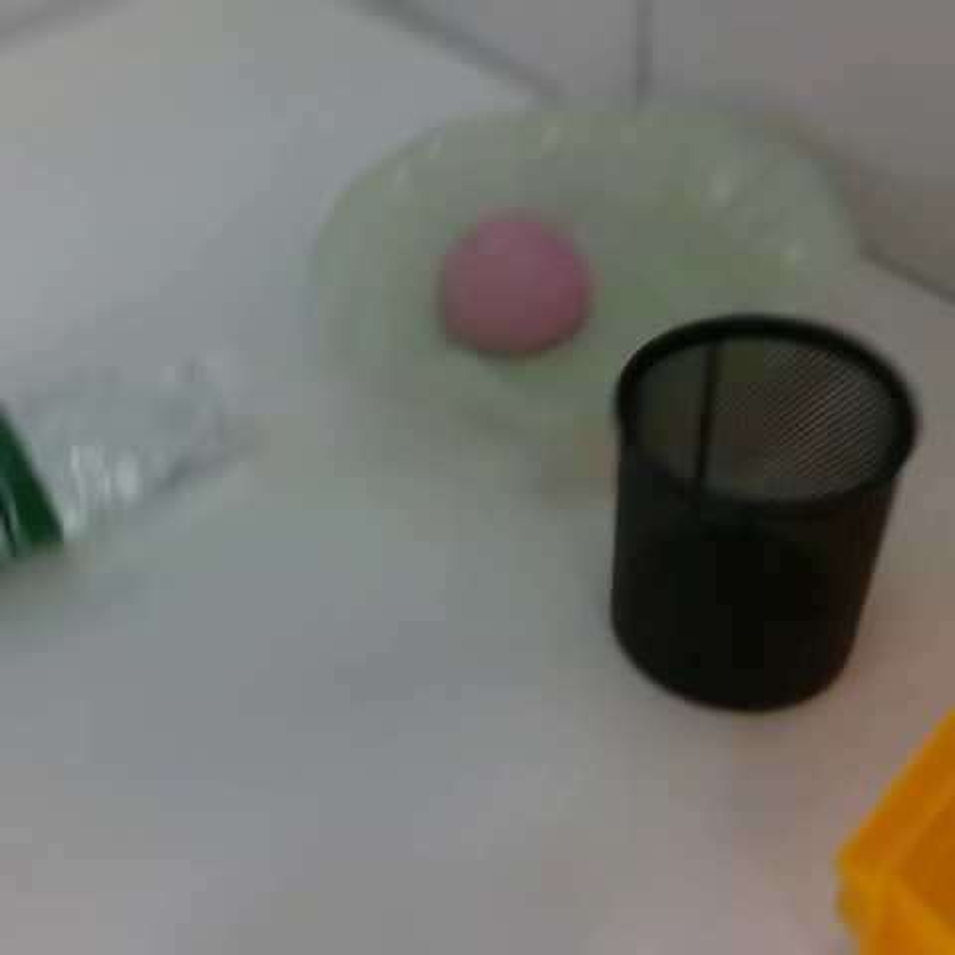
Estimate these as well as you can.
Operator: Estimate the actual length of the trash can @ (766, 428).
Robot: 4.9 inches
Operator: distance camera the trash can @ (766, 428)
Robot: 15.1 inches
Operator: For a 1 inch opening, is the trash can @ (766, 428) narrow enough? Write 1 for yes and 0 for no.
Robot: 0
